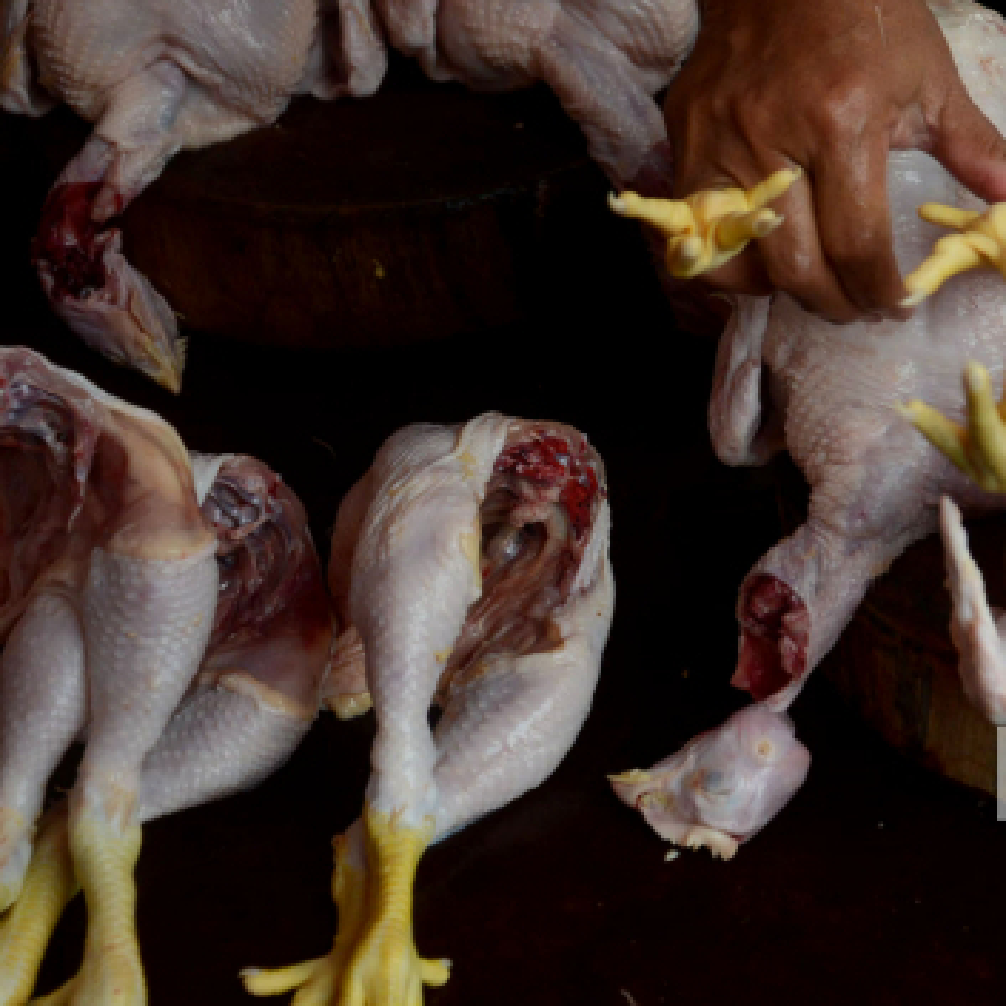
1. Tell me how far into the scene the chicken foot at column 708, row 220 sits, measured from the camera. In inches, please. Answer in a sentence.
Its depth is about 37.7 in.
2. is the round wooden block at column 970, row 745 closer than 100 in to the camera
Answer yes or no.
yes
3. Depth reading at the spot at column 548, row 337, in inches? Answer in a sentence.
Its depth is about 53.1 in.
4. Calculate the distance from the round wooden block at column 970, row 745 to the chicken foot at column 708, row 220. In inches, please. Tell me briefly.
Close to 10.2 in.
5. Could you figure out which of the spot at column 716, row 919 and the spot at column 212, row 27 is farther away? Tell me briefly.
Probably the spot at column 212, row 27.
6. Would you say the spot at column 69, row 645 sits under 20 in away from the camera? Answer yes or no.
no
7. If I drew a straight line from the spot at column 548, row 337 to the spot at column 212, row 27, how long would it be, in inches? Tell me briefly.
Looks like 9.6 in.
